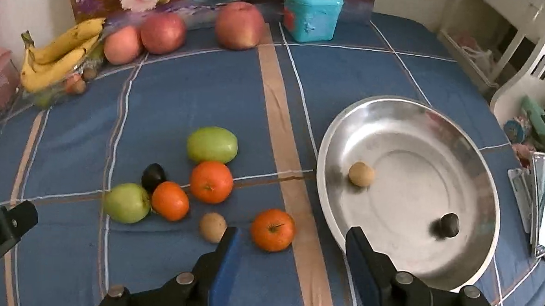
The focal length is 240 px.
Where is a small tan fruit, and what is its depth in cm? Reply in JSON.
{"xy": [360, 174], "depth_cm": 23.5}
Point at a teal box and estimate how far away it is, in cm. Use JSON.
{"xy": [313, 15], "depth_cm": 31.1}
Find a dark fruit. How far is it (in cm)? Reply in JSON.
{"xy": [153, 176], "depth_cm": 20.9}
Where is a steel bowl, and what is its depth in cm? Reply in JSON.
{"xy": [470, 152], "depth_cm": 25.3}
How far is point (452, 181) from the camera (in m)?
0.26
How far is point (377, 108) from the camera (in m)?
0.27
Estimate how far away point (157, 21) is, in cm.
28.2
